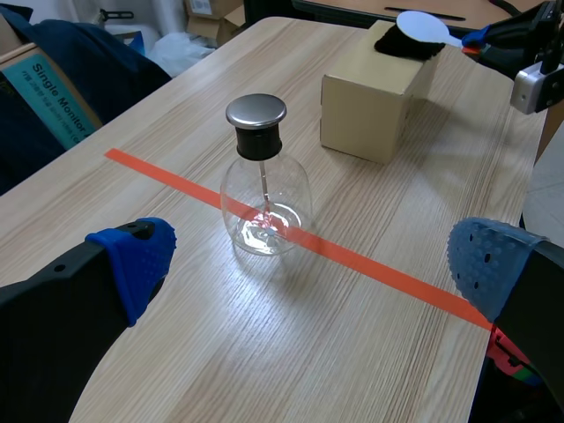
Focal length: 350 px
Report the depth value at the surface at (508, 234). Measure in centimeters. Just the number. 8
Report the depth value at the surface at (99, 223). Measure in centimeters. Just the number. 42
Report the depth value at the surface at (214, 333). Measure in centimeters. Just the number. 32
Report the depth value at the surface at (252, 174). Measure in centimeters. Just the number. 31
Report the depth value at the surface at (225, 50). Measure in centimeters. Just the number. 68
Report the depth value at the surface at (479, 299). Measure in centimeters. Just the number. 9
